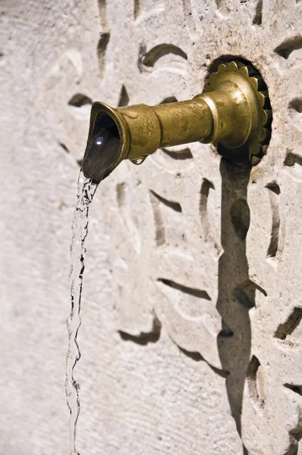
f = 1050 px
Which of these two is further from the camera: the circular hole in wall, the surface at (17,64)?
The surface at (17,64) is the more distant one.
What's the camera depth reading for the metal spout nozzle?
The depth is 66.0 centimetres.
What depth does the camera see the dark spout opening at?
Its depth is about 67.3 centimetres.
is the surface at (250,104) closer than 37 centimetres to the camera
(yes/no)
No.
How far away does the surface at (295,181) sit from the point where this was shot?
I'd estimate 67.1 centimetres.
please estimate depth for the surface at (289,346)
About 70.6 centimetres from the camera.
